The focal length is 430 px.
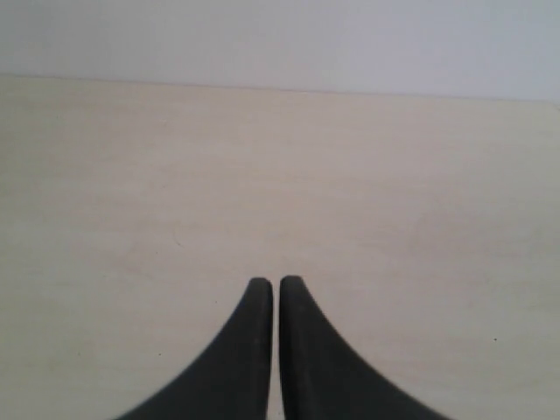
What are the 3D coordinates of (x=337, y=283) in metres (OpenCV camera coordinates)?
(0.048, 0.074, 0.351)

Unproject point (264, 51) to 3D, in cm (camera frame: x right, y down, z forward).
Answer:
(-2.1, -20.7, 63.1)

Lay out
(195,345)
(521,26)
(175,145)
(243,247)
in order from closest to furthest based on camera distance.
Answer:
(195,345) → (243,247) → (175,145) → (521,26)

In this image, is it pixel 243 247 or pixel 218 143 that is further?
pixel 218 143

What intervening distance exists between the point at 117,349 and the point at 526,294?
31.3 centimetres

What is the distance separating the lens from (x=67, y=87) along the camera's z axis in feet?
2.122

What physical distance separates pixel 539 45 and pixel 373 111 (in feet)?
0.802

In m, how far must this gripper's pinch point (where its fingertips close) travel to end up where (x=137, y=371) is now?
0.208

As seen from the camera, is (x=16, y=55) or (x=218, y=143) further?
(x=16, y=55)

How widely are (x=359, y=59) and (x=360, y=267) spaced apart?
37.2 centimetres

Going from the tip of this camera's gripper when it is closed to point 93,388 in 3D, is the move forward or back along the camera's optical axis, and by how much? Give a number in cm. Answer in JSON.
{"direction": "forward", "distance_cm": 15.6}

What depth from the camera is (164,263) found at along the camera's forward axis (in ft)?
1.194

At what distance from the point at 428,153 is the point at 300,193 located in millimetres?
180

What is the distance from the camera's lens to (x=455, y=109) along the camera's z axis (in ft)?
2.037

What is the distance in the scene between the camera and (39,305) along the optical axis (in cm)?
32.7

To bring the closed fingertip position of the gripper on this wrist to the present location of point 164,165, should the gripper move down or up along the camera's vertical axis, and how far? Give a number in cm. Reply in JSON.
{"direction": "up", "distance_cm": 6.2}

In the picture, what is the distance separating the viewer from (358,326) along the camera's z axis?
0.318 meters

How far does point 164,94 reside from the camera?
2.088 ft

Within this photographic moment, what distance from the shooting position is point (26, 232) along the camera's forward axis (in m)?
0.390

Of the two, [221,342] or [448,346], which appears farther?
[448,346]

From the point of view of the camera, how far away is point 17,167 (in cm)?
47.1

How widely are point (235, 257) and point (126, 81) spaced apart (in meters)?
0.426

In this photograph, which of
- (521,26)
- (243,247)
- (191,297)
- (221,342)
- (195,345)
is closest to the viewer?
(221,342)

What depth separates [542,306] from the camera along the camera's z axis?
338 mm

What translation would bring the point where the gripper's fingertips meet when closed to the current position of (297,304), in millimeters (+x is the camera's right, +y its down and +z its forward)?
(5, -6, -22)

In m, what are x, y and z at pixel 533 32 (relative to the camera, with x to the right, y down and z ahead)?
(0.347, -0.218, 0.593)

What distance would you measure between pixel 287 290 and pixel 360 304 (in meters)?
0.241
